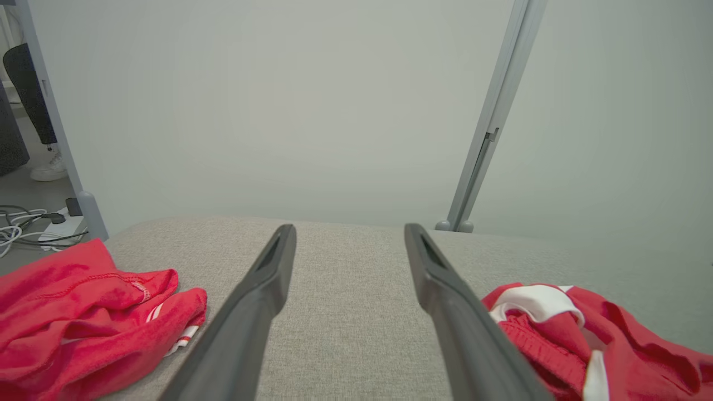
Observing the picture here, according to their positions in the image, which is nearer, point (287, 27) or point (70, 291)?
point (70, 291)

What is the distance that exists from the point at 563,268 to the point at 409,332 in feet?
0.957

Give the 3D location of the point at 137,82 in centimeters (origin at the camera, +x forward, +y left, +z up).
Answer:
(56.6, 47.2, 28.1)

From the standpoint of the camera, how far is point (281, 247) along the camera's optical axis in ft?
0.297

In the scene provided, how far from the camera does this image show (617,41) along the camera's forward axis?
57.0 centimetres

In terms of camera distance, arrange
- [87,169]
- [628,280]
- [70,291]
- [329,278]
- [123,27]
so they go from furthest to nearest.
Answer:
[87,169]
[123,27]
[628,280]
[329,278]
[70,291]

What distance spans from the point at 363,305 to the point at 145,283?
21.8cm

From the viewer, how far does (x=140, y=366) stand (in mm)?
184

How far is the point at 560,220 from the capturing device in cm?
79.0

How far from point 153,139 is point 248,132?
0.225 meters

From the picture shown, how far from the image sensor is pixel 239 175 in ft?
2.223

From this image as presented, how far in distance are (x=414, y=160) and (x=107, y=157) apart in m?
0.753

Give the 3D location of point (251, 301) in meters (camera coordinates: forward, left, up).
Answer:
(0.073, 0.028, -0.024)

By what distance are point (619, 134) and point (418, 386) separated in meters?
0.846

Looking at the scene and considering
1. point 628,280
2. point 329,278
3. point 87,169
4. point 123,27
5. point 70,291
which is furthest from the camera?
point 87,169

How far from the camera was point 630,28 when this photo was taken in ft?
1.829

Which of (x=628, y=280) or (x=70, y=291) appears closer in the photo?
(x=70, y=291)

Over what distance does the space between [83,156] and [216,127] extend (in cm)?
34.9

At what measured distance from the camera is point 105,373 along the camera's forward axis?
0.172m

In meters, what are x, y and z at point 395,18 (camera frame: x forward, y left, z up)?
(0.540, -0.077, 0.392)

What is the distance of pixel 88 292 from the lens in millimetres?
207

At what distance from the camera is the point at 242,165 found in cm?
66.6

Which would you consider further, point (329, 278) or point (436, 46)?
point (436, 46)
